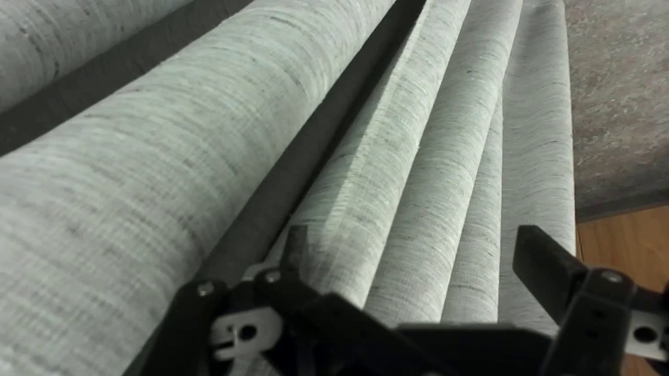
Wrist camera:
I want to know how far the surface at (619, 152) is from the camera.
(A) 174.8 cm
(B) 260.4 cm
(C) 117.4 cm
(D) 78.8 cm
C
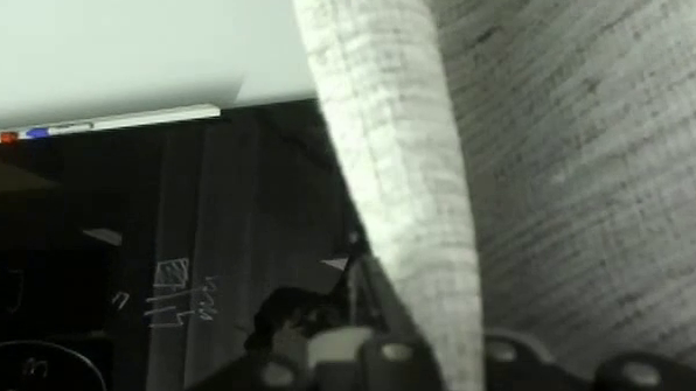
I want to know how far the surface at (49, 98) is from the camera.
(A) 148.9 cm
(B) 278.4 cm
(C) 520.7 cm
A
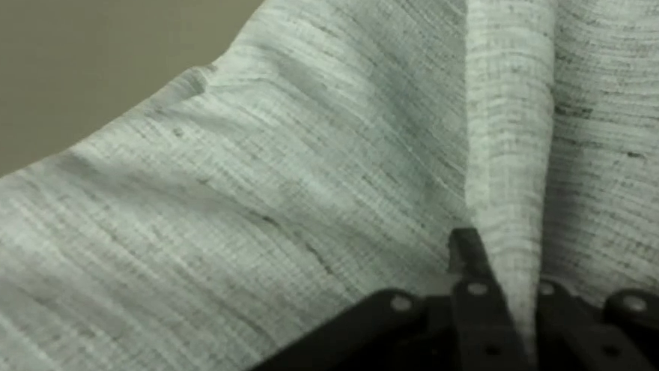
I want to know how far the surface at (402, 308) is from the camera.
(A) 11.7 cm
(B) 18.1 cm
A
